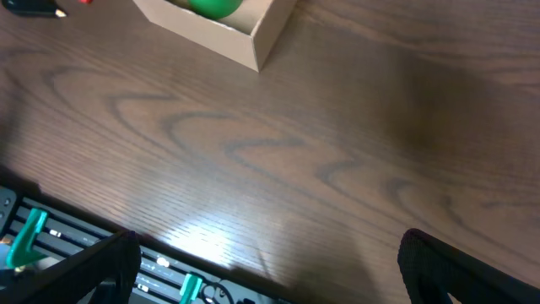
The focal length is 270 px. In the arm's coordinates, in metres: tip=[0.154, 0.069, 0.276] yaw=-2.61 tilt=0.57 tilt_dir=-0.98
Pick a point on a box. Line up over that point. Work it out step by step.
Box: at (239, 36)
Spot straight below the gripper: (275, 205)
Error right in the picture ≈ -0.042 m
Error up in the picture ≈ 0.195 m
Picture right, in the arm's axes = (cos(yaw), sin(yaw)) = (cos(-2.61), sin(-2.61)) = (-0.862, -0.507)
Picture up, in the arm's axes = (-sin(yaw), cos(yaw)) = (0.507, -0.862)
Move = error right × picture right + error up × picture up = -0.042 × (-0.862, -0.507) + 0.195 × (0.507, -0.862) = (0.135, -0.147) m
Target = tip + move = (0.154, 0.069) + (0.135, -0.147) = (0.289, -0.078) m
Distance to move = √(0.135² + (-0.147)²) = 0.200 m
Already lined up (within 0.02 m)? 0.200 ≥ 0.02, so no
